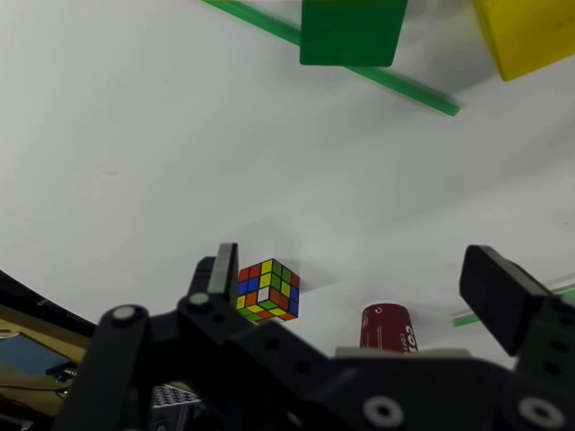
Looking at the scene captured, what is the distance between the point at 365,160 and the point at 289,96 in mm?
87

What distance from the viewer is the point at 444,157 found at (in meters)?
0.333

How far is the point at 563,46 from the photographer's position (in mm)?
207

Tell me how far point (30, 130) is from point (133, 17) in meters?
0.154

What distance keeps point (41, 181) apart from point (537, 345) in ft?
1.372

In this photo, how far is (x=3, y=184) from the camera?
15.45 inches

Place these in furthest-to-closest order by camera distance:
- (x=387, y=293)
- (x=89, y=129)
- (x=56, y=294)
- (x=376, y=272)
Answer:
(x=56, y=294)
(x=387, y=293)
(x=376, y=272)
(x=89, y=129)

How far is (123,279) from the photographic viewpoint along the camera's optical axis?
53.6cm

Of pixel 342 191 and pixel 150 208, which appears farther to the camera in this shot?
pixel 150 208

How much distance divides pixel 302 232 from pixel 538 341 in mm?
334

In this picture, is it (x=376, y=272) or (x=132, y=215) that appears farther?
(x=376, y=272)

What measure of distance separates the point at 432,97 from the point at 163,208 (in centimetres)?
26.5

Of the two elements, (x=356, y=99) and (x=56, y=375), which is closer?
(x=356, y=99)

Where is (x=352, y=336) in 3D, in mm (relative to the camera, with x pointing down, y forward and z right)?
(182, 625, 98)

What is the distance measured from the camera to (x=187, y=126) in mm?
322

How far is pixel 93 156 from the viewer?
1.161ft

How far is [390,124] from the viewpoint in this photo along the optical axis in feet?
1.016

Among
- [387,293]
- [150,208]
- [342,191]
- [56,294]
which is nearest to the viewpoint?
[342,191]

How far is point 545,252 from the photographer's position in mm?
425

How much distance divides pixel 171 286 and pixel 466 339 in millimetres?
428

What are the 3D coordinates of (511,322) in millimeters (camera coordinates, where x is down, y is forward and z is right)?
(34, 135, 71)

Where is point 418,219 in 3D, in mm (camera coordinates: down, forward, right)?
(4, 397, 124)

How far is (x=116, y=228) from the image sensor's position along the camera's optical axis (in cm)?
44.3
